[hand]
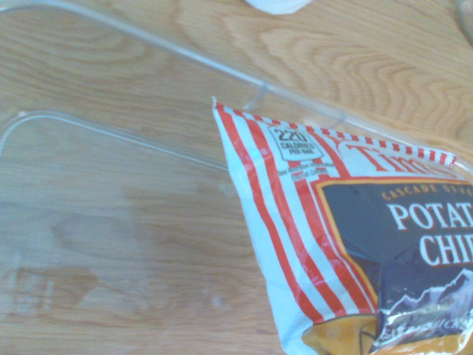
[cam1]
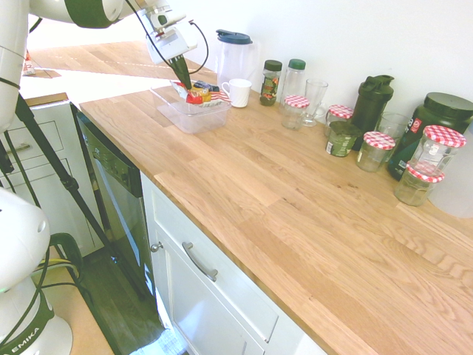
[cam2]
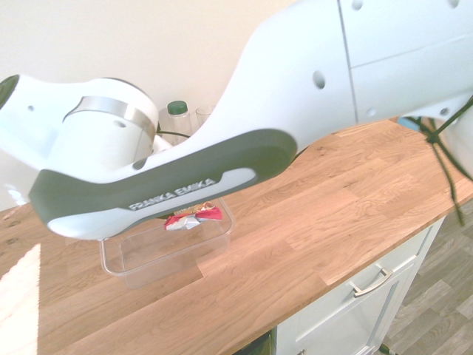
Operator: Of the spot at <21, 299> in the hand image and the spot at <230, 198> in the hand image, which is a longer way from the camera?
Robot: The spot at <230, 198> in the hand image.
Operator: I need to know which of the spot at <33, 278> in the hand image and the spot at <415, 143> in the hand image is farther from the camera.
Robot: The spot at <415, 143> in the hand image.
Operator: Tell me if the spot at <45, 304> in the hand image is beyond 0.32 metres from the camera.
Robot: No.
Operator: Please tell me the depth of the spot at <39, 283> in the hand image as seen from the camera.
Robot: ~0.235 metres.
